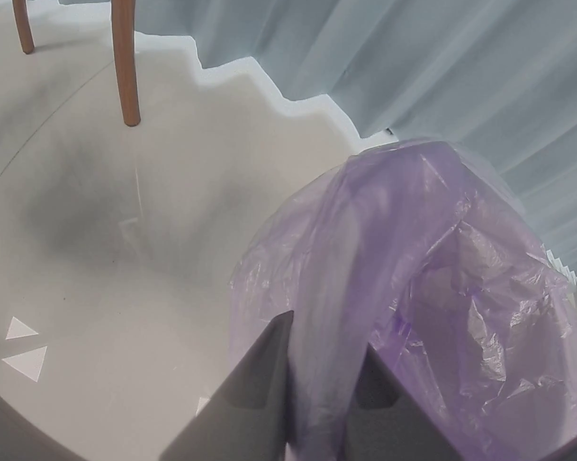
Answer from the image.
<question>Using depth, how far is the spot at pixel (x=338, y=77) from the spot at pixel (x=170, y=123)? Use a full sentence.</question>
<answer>A string stretched from the spot at pixel (x=338, y=77) to the spot at pixel (x=170, y=123) would measure 39.1 cm.</answer>
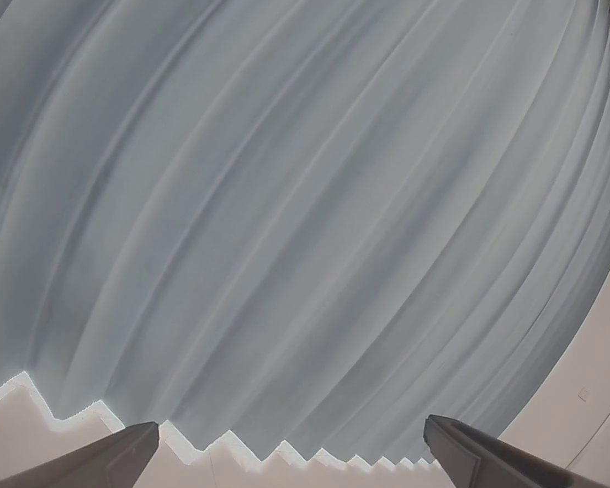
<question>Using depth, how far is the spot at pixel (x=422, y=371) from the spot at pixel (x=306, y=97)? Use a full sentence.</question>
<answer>A string stretched from the spot at pixel (x=422, y=371) to the spot at pixel (x=306, y=97) would measure 92.0 cm.</answer>
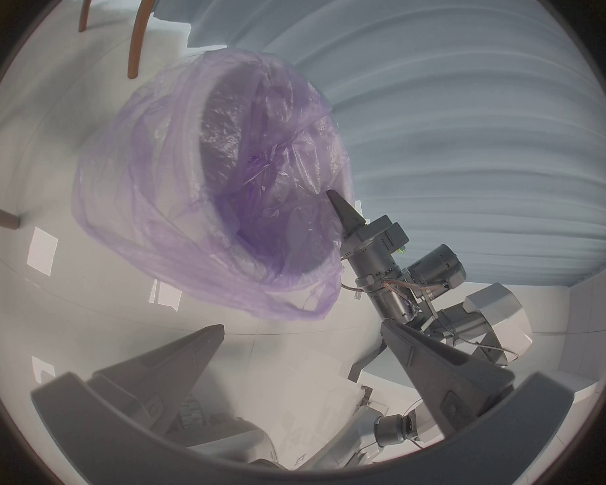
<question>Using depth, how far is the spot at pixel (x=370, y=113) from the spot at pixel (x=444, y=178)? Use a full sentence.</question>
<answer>A string stretched from the spot at pixel (x=370, y=113) to the spot at pixel (x=444, y=178) would measure 47.3 cm.</answer>
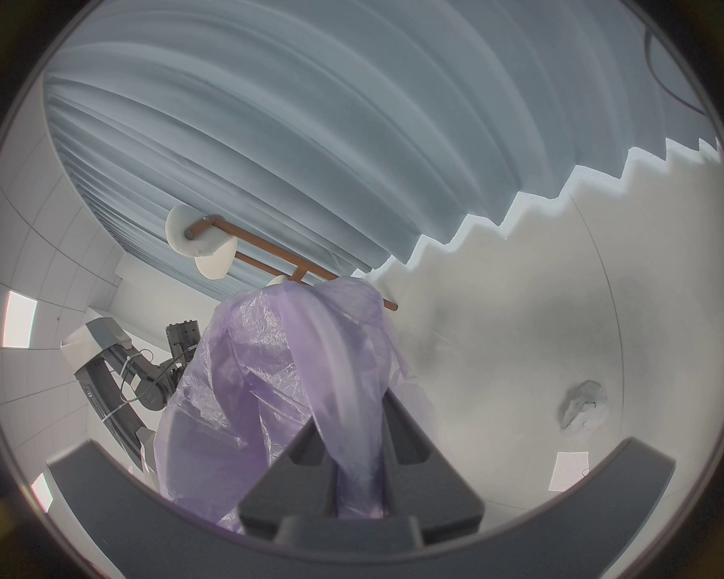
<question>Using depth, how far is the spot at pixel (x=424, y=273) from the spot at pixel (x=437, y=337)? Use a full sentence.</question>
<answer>A string stretched from the spot at pixel (x=424, y=273) to the spot at pixel (x=437, y=337) would measure 26.0 cm.</answer>
